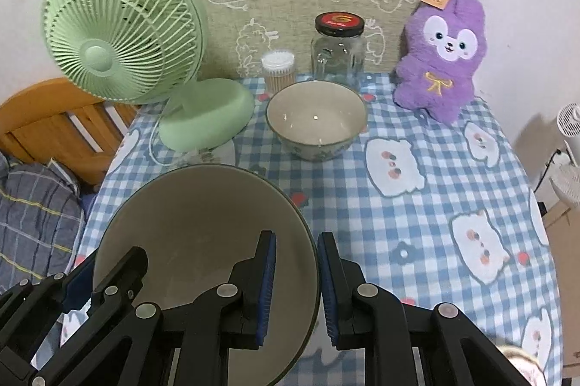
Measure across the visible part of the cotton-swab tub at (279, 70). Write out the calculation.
Actual size: about 5.0 cm
Edge pixels: (263, 75), (295, 70)
Size in pixels = sqrt((295 - 263)^2 + (75 - 70)^2) = 32 px
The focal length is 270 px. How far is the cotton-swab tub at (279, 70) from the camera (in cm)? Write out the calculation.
Depth = focal length * actual size / size in pixels = 270 * 5.0 / 32 = 42.2 cm
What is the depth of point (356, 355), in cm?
21.7
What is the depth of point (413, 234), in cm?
29.0
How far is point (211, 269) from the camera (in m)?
0.156
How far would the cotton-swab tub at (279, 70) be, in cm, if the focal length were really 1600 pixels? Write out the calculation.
Depth = focal length * actual size / size in pixels = 1600 * 5.0 / 32 = 250.0 cm
